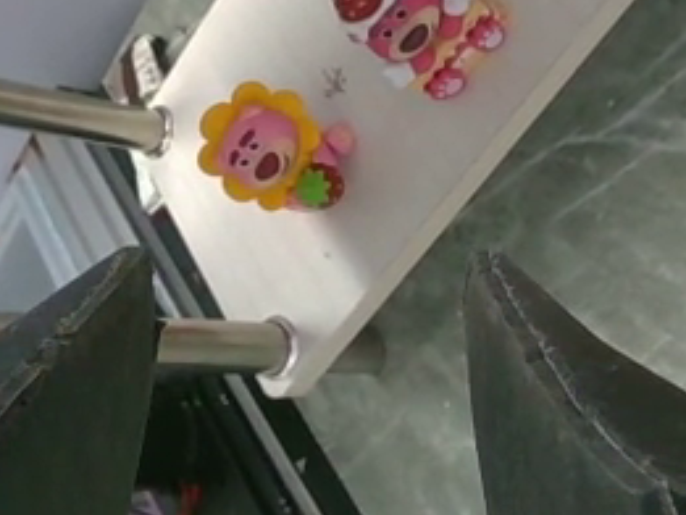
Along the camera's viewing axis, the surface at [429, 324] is 20.7 inches out.
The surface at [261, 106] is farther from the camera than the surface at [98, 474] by 13.3 inches.
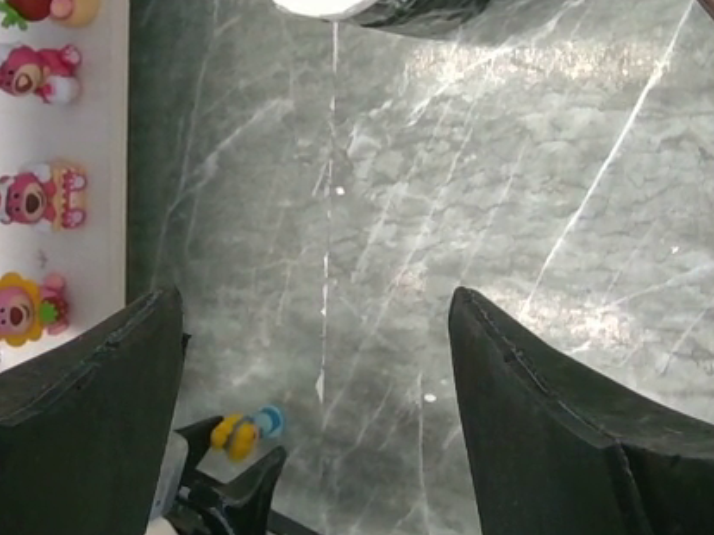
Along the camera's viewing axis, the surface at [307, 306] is 18.8 inches out.
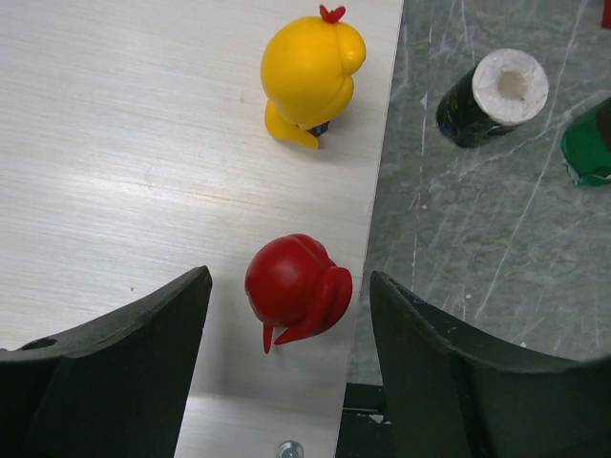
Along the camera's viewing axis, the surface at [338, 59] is 5.0 inches out.
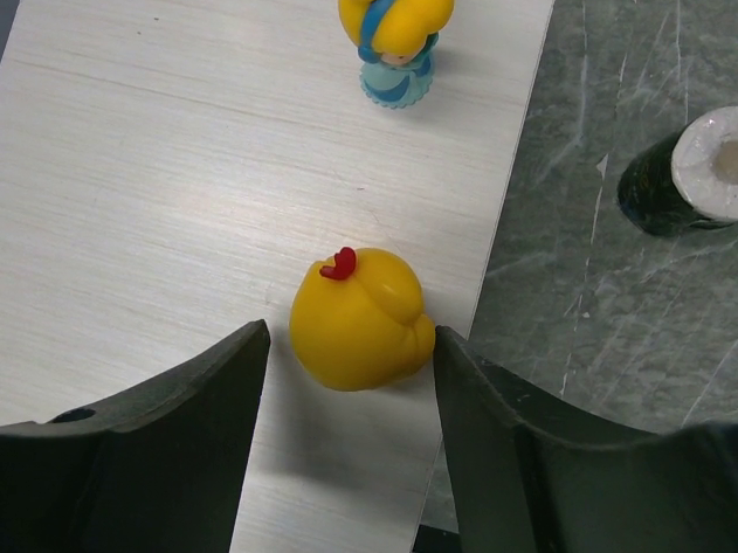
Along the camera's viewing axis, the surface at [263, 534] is 6.1 inches out.
